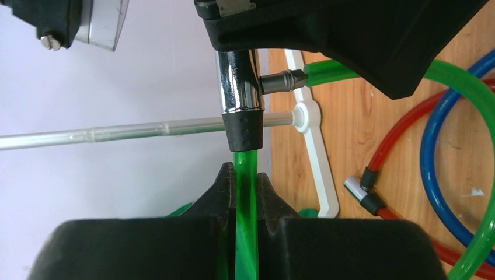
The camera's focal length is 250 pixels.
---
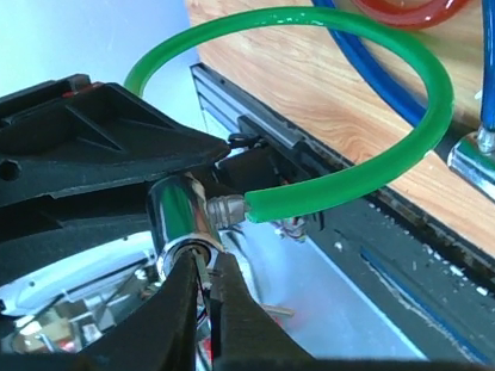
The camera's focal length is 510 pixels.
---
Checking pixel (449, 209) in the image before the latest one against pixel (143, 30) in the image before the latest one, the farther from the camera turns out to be pixel (143, 30) in the image before the latest one.
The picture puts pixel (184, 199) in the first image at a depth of 0.62m.
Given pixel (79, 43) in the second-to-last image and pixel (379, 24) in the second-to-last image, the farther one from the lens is pixel (79, 43) in the second-to-last image.
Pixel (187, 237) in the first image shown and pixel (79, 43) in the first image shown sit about 0.64m from each other.
